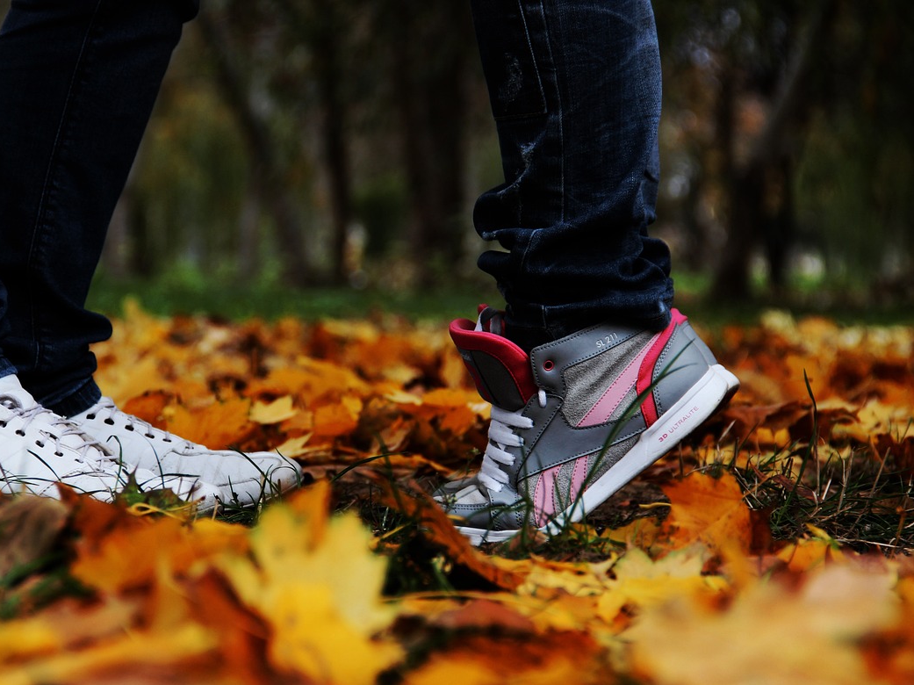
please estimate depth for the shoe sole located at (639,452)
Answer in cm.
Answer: The camera is 96 centimeters from the shoe sole located at (639,452).
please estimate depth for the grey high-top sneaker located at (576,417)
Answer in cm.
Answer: The camera is 95 centimeters from the grey high-top sneaker located at (576,417).
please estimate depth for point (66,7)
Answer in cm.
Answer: The camera is 106 centimeters from point (66,7).
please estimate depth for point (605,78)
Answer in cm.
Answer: The camera is 92 centimeters from point (605,78).
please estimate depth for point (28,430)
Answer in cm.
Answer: The camera is 99 centimeters from point (28,430).
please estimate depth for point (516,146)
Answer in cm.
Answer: The camera is 94 centimeters from point (516,146).
